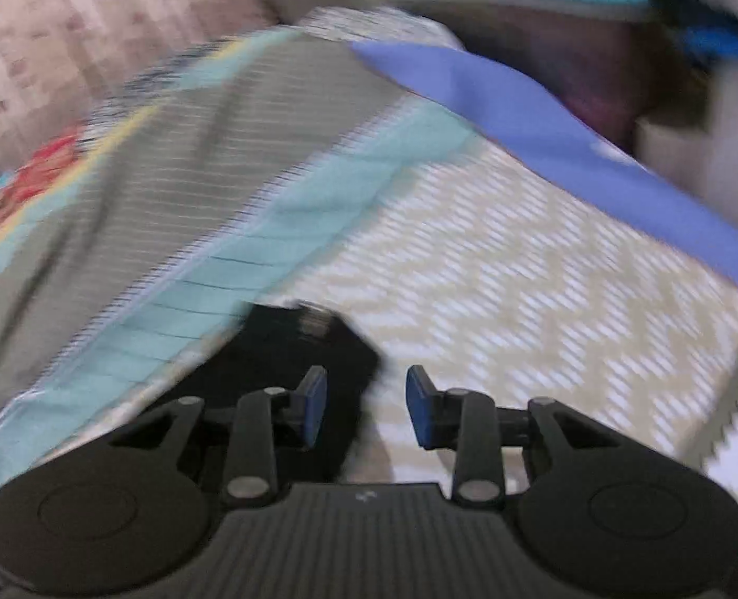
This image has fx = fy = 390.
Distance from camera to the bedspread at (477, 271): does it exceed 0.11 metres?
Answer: yes
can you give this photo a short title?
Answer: gripper over patterned fabrics
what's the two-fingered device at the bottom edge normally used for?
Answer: grabbing and holding things
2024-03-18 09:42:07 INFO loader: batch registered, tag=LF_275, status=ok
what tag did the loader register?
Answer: LF_275
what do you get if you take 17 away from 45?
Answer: taking 17 away from 45 leaves 28.
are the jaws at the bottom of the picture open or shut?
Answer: open
